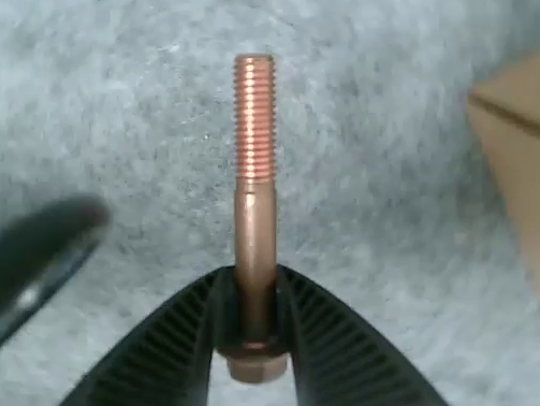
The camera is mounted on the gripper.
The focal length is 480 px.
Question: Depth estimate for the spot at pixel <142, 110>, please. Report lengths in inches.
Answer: Approximately 7.7 inches.

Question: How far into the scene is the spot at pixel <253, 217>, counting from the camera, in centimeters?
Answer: Approximately 11.4 centimeters.

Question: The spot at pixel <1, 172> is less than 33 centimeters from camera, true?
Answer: Yes.

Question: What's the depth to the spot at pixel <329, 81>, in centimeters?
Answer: Approximately 19.8 centimeters.

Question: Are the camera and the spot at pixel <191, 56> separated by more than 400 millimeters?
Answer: No.

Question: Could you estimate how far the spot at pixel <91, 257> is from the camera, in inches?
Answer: Approximately 8.8 inches.

